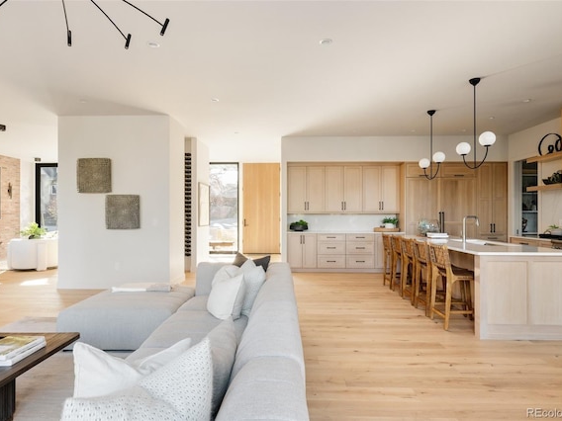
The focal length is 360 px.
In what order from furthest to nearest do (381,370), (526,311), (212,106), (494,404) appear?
(212,106) > (526,311) > (381,370) > (494,404)

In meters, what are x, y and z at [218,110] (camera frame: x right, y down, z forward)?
(-0.94, -1.50, 5.40)

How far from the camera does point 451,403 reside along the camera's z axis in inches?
93.2

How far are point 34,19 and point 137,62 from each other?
971 millimetres

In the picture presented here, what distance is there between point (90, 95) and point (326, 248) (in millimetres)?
4920

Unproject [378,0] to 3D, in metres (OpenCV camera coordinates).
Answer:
(0.70, -1.51, 2.62)

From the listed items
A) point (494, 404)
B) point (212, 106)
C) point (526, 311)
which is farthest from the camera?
point (212, 106)

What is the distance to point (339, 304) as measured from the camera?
4848 mm

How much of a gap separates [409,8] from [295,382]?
9.08 feet

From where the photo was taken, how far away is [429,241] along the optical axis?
4.70 metres

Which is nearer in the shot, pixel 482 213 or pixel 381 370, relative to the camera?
pixel 381 370

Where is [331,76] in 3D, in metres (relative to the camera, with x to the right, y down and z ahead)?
(0.57, -1.51, 4.08)

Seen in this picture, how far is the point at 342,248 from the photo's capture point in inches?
291

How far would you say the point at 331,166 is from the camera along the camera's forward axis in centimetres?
762

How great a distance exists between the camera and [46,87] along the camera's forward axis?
173 inches

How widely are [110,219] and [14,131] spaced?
317 centimetres

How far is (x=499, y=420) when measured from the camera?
219 centimetres

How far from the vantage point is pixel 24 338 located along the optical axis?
2229 millimetres

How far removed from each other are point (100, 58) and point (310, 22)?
2.16 m

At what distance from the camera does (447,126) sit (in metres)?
6.58

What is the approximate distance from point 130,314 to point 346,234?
5.10 metres

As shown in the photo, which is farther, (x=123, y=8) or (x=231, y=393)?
(x=123, y=8)

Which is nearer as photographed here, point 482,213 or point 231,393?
point 231,393
